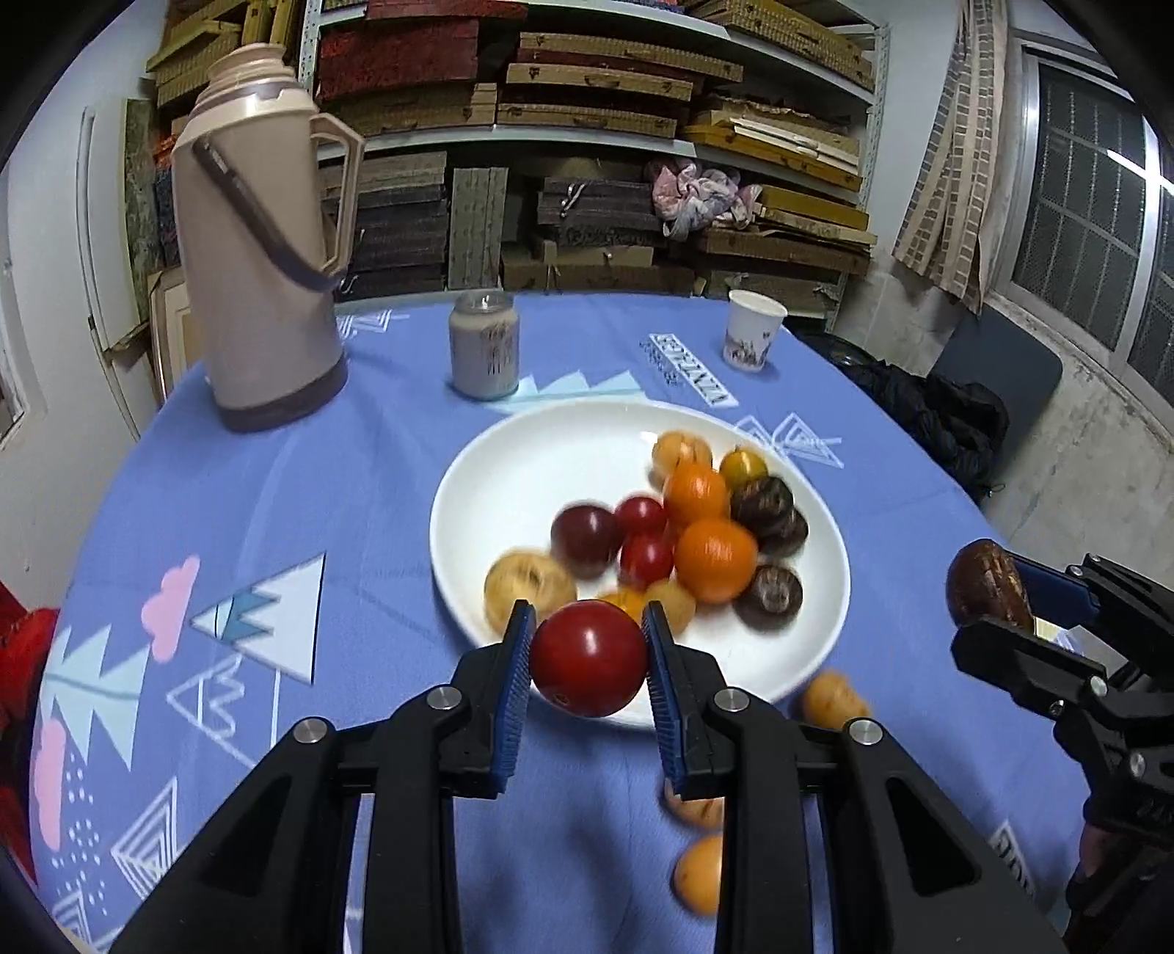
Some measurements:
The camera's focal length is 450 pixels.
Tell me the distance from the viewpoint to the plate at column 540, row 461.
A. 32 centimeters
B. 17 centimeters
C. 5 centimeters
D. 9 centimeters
A
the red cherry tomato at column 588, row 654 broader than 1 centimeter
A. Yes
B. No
A
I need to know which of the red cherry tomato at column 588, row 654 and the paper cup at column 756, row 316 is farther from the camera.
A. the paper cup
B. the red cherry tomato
A
